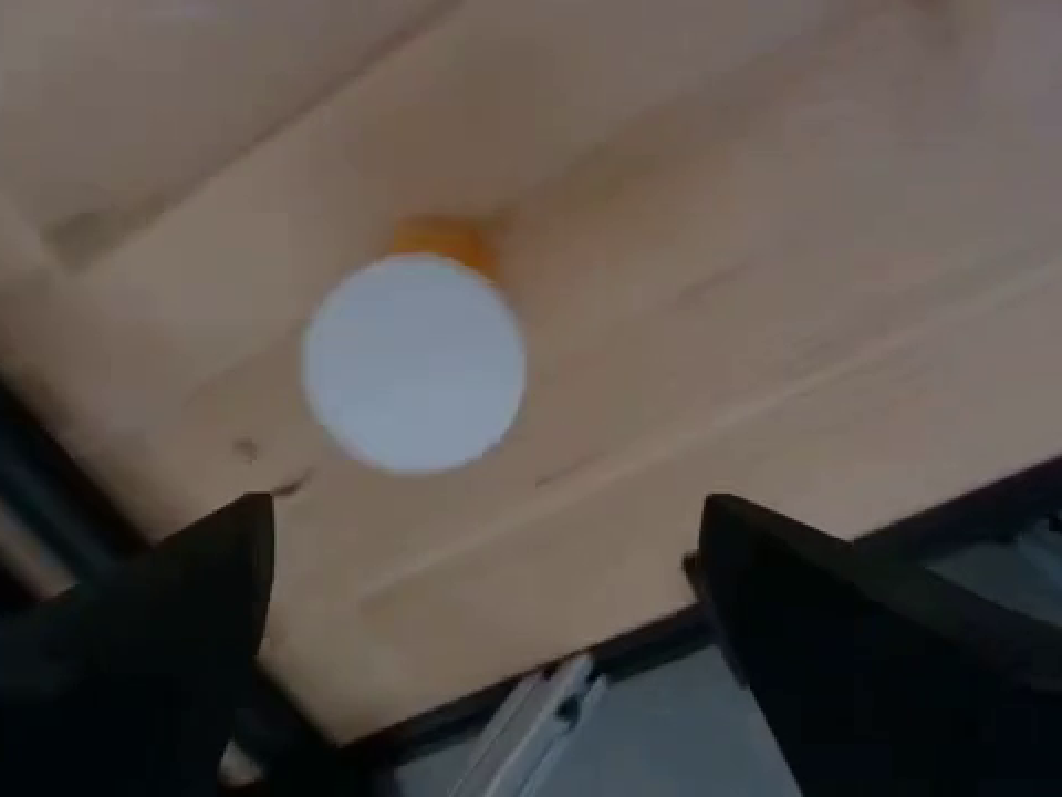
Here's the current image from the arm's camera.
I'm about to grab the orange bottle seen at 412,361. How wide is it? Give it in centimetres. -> The orange bottle seen at 412,361: about 4.4 cm.
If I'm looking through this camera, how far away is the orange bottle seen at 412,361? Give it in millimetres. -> About 143 mm.
